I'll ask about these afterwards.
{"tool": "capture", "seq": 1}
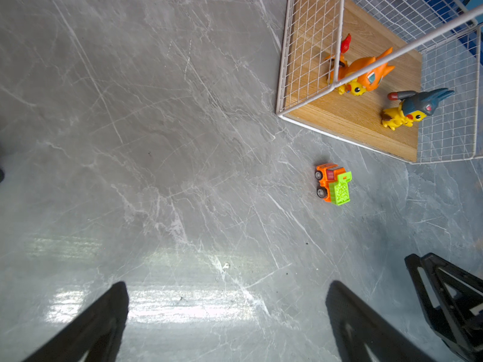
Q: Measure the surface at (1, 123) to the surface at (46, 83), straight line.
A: 4.3cm.
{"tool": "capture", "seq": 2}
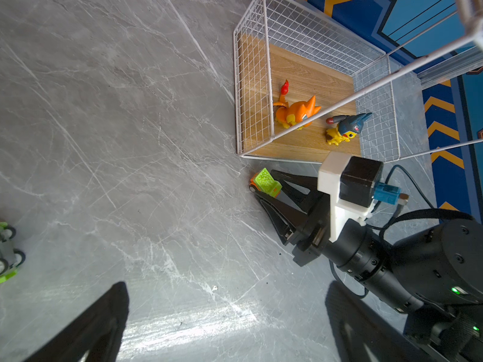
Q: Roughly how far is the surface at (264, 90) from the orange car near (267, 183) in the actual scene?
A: 14.9cm.
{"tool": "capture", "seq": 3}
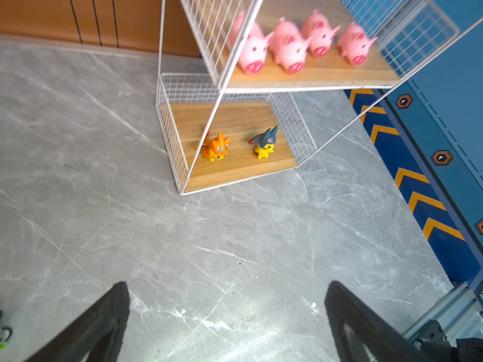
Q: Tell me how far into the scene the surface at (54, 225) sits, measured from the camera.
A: 28.0cm.
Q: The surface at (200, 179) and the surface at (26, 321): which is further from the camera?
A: The surface at (200, 179).
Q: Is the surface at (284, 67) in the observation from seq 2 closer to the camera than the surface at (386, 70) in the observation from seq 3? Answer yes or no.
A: No.
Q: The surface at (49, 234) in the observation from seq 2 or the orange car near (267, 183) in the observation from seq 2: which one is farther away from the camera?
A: The orange car near (267, 183) in the observation from seq 2.
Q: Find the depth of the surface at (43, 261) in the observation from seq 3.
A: 26.1cm.
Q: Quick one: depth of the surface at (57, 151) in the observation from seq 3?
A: 31.5cm.
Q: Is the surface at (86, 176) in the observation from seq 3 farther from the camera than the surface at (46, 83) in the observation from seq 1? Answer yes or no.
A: Yes.
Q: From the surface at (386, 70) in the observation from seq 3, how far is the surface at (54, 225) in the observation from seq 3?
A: 52.9cm.
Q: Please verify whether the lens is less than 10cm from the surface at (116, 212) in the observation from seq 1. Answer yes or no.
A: No.
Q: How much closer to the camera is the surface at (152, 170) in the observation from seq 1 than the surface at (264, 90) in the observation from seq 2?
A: 14.7cm.
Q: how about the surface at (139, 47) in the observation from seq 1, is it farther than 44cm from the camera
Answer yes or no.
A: No.
